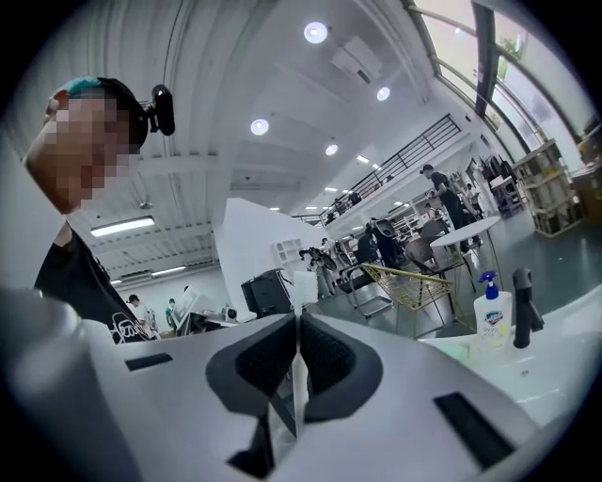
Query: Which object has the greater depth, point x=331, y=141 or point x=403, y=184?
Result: Point x=331, y=141 is more distant.
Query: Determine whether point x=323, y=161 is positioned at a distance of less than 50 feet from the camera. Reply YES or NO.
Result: YES
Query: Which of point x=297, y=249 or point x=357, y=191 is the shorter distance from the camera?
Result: Point x=297, y=249 is nearer.
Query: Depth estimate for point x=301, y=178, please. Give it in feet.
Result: Its depth is about 22.9 feet.
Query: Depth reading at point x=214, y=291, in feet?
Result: 15.0 feet from the camera.
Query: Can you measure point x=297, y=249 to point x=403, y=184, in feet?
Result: Roughly 14.9 feet.
